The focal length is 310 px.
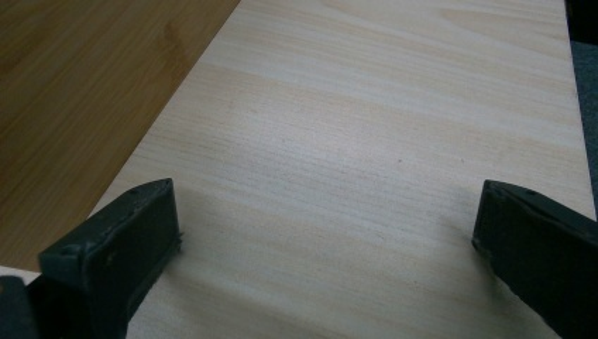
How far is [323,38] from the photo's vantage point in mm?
142

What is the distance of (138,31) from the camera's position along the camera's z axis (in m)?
0.104

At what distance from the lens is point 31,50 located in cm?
7.6

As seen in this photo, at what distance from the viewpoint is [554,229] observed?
62 mm

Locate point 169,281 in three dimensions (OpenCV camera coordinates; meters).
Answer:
(-0.037, 0.032, 0.087)

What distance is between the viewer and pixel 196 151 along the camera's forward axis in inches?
4.51

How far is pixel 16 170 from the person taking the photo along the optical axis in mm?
81

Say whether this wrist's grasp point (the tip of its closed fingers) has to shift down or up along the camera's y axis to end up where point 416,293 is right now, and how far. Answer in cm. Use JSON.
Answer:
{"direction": "down", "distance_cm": 3.0}

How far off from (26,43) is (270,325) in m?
0.096

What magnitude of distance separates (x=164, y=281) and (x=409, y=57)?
129 mm

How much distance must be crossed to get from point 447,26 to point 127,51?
0.139 metres

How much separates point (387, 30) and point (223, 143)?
0.309 ft

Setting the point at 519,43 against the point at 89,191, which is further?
the point at 519,43

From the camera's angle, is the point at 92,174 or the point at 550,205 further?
the point at 92,174

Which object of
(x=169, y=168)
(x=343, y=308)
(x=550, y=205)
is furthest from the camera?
(x=169, y=168)

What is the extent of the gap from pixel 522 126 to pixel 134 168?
5.81 inches

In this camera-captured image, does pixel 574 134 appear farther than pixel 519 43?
No

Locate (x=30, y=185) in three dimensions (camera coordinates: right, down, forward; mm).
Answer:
(-76, 5, 86)

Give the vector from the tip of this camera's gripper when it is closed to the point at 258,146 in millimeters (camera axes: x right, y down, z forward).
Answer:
(-24, -15, 3)

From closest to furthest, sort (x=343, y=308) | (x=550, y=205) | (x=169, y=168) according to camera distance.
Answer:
(x=550, y=205) < (x=343, y=308) < (x=169, y=168)

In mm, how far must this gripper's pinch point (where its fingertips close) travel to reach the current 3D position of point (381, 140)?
29

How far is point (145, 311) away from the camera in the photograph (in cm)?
8.0

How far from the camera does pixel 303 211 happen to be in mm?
103

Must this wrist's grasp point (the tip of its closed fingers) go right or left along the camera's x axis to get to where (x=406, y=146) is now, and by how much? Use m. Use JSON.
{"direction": "right", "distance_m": 0.032}

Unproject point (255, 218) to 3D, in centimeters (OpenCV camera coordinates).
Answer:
(-1.4, 1.6, 10.2)

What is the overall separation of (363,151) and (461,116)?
0.143 feet

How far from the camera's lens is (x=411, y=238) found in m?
0.098
